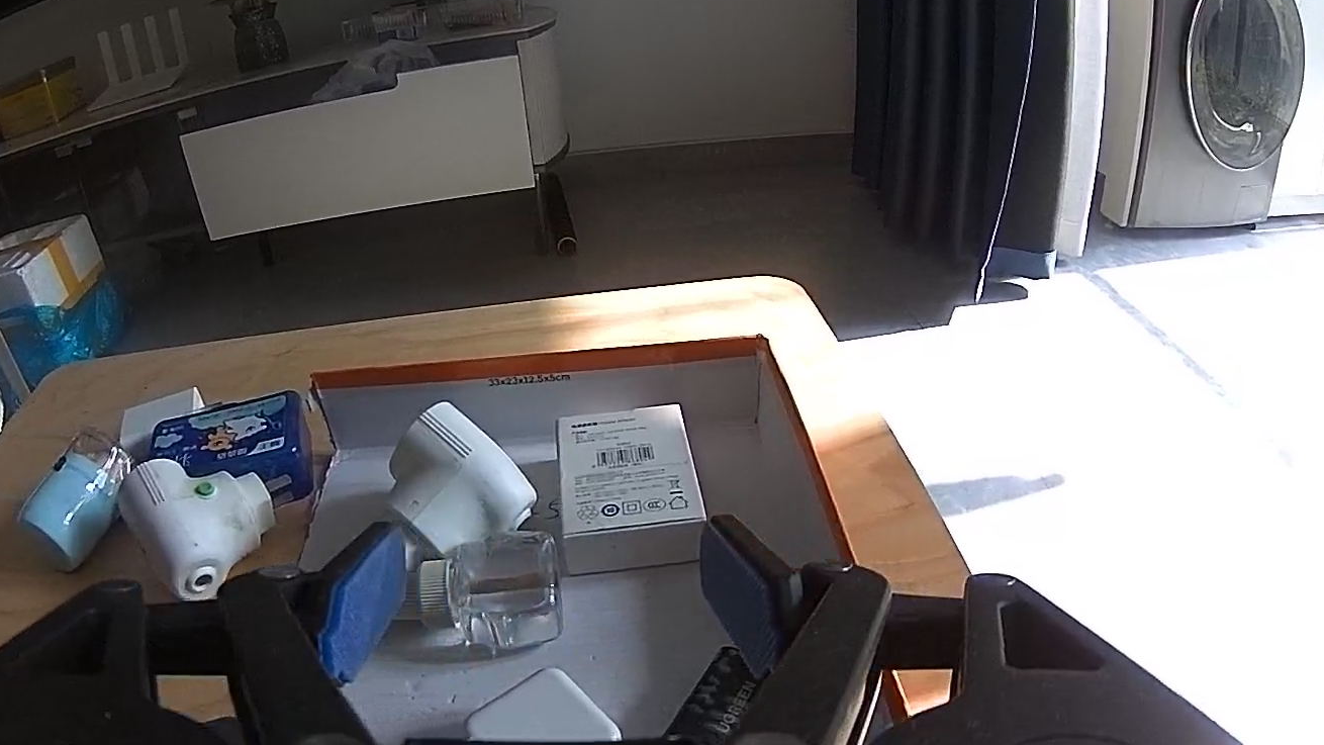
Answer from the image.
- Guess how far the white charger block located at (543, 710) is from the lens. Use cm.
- 22.0 cm.
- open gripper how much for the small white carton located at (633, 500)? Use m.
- 0.056 m.
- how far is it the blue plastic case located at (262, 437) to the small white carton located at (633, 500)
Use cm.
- 18.7 cm.
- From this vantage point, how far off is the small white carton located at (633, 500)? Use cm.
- 29.6 cm.
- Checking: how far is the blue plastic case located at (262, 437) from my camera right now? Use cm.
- 35.7 cm.
